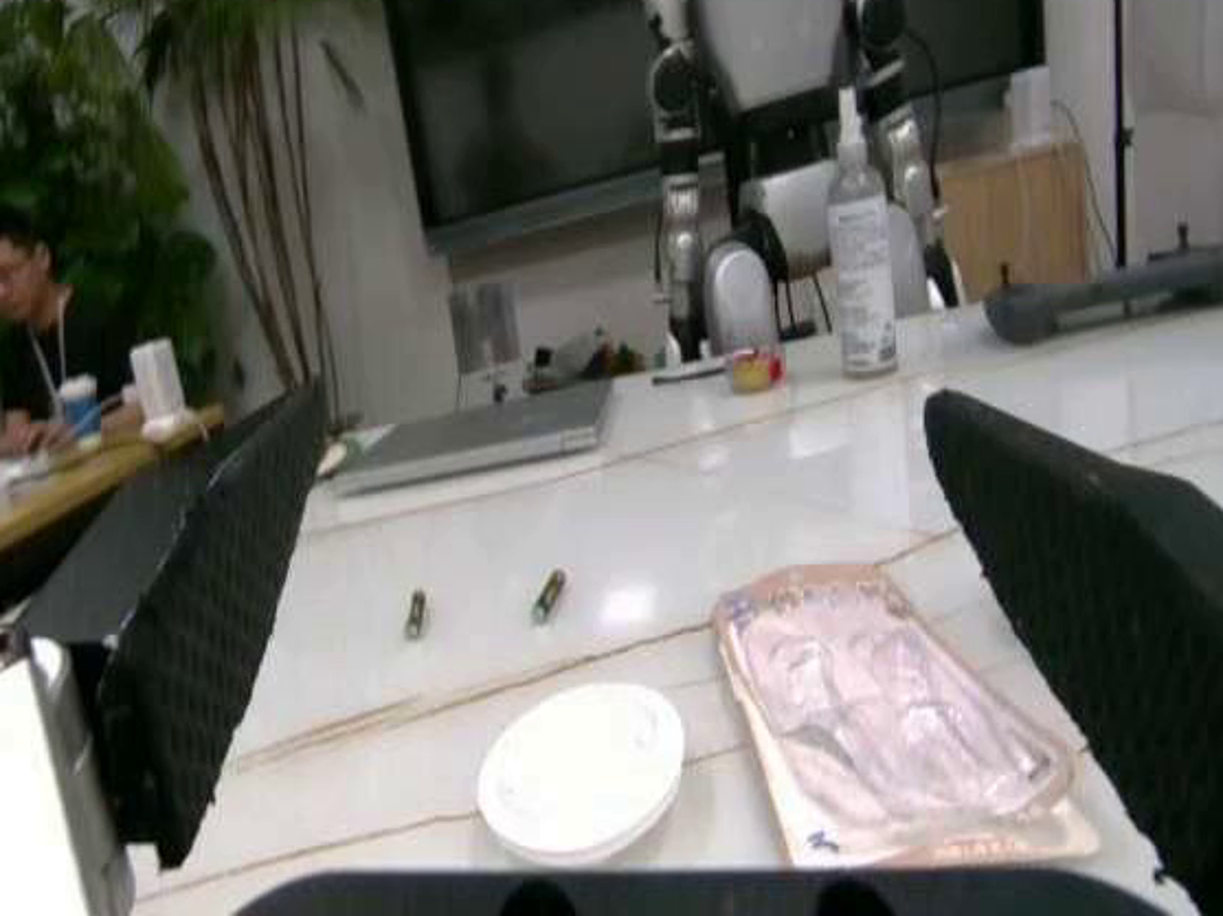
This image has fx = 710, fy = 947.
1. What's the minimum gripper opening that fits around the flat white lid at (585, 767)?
Approximately 9.6 centimeters
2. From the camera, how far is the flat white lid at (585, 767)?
Approximately 34.0 centimeters
